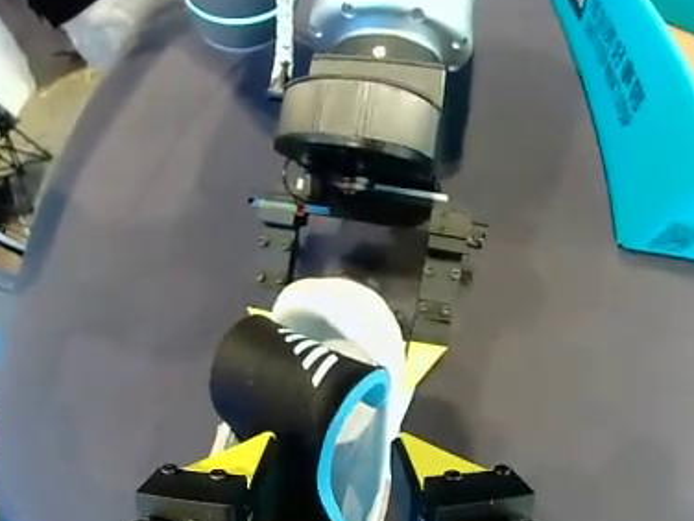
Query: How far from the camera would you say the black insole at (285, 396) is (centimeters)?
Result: 12.2
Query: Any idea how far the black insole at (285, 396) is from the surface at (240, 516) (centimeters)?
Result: 5.4
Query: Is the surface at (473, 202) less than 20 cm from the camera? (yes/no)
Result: No.
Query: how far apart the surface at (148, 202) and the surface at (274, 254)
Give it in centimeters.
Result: 20.9
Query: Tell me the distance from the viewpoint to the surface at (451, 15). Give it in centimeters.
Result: 17.1
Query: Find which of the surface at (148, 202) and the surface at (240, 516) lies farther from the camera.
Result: surface at (148, 202)
